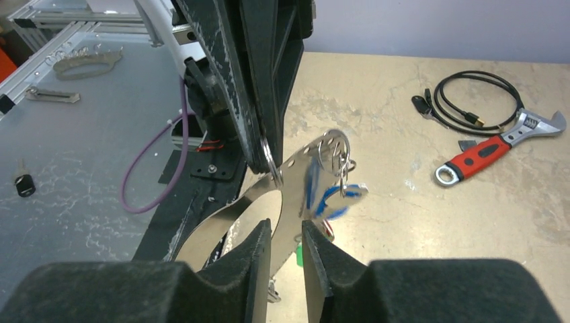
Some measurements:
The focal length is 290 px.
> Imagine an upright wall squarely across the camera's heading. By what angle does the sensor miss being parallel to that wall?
53°
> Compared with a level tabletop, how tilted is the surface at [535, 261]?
0°
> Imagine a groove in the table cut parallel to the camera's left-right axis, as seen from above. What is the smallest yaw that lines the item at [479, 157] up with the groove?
24°
